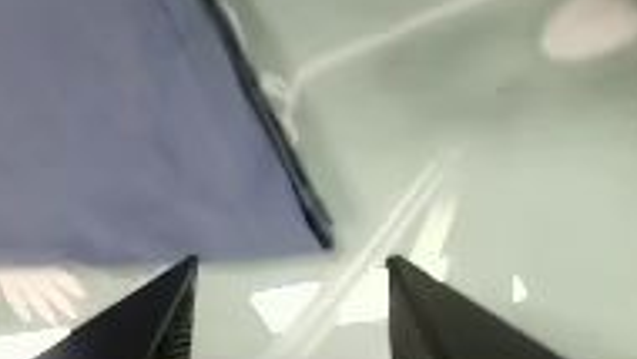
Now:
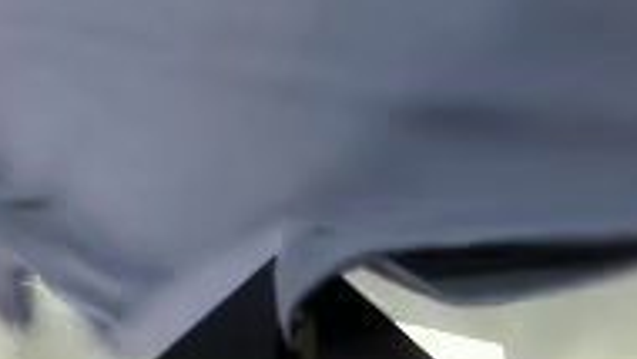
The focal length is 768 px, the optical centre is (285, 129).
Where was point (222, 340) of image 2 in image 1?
on the gripper
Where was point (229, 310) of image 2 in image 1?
on the gripper
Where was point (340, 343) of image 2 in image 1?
on the gripper
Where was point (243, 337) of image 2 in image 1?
on the gripper
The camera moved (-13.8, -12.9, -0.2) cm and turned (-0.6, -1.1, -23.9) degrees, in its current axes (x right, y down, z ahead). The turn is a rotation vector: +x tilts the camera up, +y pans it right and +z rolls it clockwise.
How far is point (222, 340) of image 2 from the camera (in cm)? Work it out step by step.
Same point in image 1: it moves with the camera, so can't triangulate
Depth ≈ 13.9 cm
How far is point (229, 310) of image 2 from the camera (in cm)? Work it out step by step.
Same point in image 1: it moves with the camera, so can't triangulate
Depth ≈ 15.6 cm
